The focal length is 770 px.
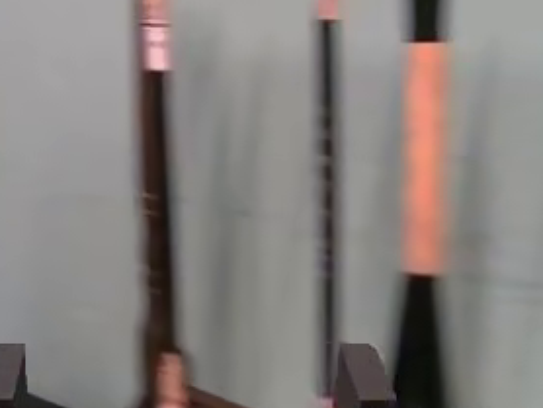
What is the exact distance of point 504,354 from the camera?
42.8 cm

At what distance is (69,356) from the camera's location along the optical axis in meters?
0.658

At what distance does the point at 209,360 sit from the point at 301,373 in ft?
0.255

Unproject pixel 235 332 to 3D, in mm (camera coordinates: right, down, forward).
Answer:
(-26, 87, 541)

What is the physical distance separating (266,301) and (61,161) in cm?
22.1

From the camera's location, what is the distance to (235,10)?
0.495m

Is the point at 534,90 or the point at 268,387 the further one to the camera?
the point at 268,387

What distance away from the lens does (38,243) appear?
0.661 m

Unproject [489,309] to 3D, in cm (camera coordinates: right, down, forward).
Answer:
(11.1, 5.3, 42.8)

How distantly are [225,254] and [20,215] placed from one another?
9.26 inches

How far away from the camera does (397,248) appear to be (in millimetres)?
456

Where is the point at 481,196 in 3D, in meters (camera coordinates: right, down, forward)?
(0.106, -0.005, 0.420)

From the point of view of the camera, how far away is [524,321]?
0.418 meters

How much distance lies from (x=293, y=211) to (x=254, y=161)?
4.3cm

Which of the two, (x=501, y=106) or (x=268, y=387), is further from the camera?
(x=268, y=387)

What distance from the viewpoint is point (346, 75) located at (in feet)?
1.490

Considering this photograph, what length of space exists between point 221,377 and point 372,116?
221 millimetres

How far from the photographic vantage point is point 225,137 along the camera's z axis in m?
0.517

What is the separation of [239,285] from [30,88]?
0.837ft

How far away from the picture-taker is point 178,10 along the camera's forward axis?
1.715 feet
